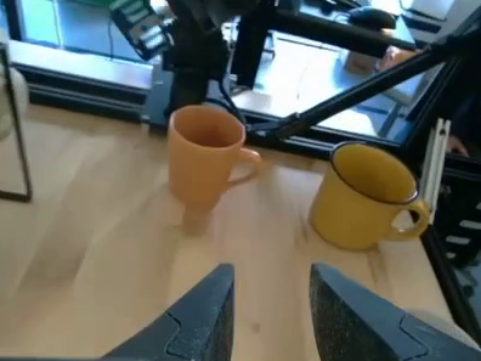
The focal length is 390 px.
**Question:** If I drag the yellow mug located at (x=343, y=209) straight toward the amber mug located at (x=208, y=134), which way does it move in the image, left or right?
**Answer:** Left.

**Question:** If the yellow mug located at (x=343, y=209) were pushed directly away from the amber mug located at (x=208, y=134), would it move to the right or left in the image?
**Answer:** Right.

